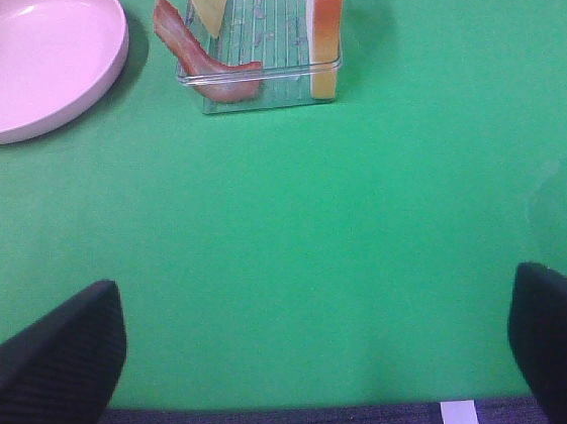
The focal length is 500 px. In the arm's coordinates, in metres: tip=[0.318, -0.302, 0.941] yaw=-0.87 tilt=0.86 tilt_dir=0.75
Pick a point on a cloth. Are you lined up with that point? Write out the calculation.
Cloth: at (318, 205)
Spot straight below the gripper: (320, 395)
Error right in the picture ≈ 0.002 m
Error up in the picture ≈ 0.131 m
Picture right, in the arm's axes = (cos(yaw), sin(yaw)) = (cos(-0.87), sin(-0.87)) = (0.645, -0.764)
Picture up, in the arm's axes = (-sin(yaw), cos(yaw)) = (0.764, 0.645)
Move = error right × picture right + error up × picture up = 0.002 × (0.645, -0.764) + 0.131 × (0.764, 0.645) = (0.101, 0.083) m
Target = tip + move = (0.318, -0.302) + (0.101, 0.083) = (0.419, -0.219) m
Distance to move = √(0.101² + 0.083²) = 0.131 m
Lined up (within 0.02 m)? 0.131 ≥ 0.02, so no
